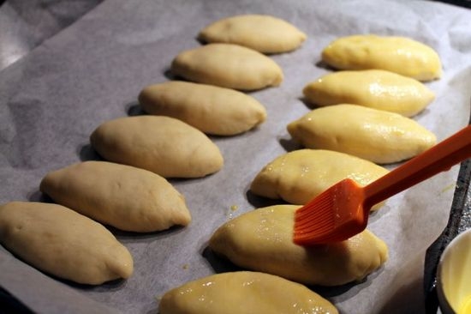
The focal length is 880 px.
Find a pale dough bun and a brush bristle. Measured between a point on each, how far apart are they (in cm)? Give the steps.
Pale dough bun: at (291, 258), depth ~ 54.9 cm
Brush bristle: at (330, 215), depth ~ 53.2 cm
Difference in the image plane ~ 3.6 cm
Depth difference = 54.9 - 53.2 = 1.7 cm
Total distance = sqrt(difference in the image plane**2 + depth difference**2) = sqrt(3.6**2 + 1.7**2) = 4.0 cm
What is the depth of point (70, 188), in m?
0.604
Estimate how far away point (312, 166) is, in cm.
61.4
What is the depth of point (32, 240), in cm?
56.3
